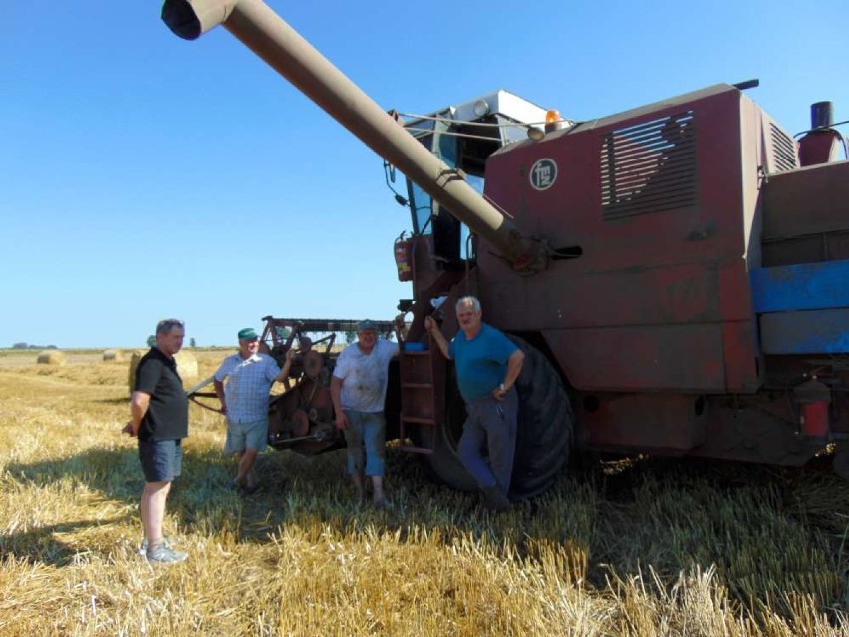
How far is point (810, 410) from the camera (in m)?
3.49
